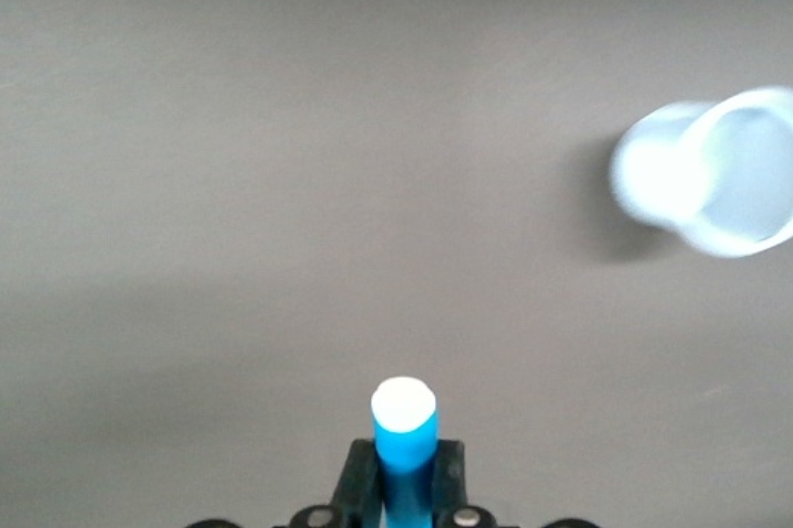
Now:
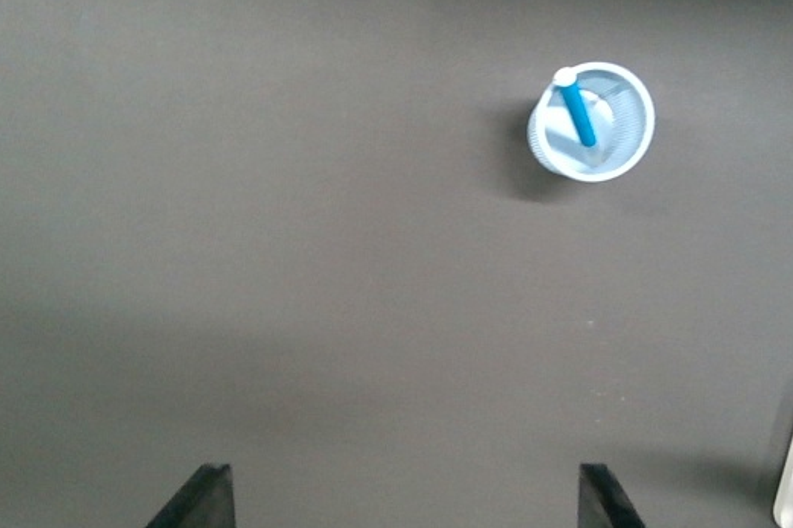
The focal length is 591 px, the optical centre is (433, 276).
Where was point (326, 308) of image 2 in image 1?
hidden
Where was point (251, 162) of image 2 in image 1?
[252, 285]
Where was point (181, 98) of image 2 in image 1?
[133, 218]
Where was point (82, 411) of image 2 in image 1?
out of view
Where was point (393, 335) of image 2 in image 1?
[478, 459]
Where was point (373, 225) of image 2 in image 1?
[431, 334]
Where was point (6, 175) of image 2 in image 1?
out of view
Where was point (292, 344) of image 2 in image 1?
hidden
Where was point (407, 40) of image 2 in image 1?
[435, 84]
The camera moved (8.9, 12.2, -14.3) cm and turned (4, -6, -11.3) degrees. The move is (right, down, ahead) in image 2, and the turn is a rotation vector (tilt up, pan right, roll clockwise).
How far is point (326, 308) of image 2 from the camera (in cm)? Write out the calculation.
Same point in image 1: hidden, so can't triangulate
Estimated depth ≈ 57.8 cm
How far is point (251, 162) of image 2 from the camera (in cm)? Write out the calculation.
Same point in image 1: (252, 285)
Lens distortion: small
Corrected for the turn = (252, 285) rotated by (-4, 6, 11.3) degrees = (315, 297)
Parallax in y = 297 - 162 = 135 px
Pixels from centre = 297 - 276 = 21 px
Depth = (focal length × move down - pixels from centre × move ahead) / parallax = (591 × 12.2 - 21 × (-14.3)) / 135 = (7210.2 - (-300.3)) / 135 = 7510.5 / 135 = 55.6 cm
